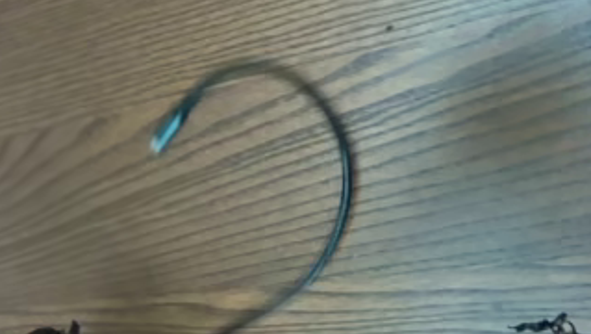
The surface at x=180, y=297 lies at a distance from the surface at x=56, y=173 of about 12.0 cm.
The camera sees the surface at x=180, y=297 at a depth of 38.3 cm.
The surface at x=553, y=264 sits 29.2 cm from the camera.
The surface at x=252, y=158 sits 34.8 cm from the camera.
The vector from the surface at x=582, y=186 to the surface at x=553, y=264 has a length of 4.1 cm.
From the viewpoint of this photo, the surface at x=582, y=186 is 28.1 cm away.
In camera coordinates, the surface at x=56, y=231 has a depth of 41.5 cm.
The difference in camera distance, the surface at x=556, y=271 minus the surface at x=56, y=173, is -11.6 cm.
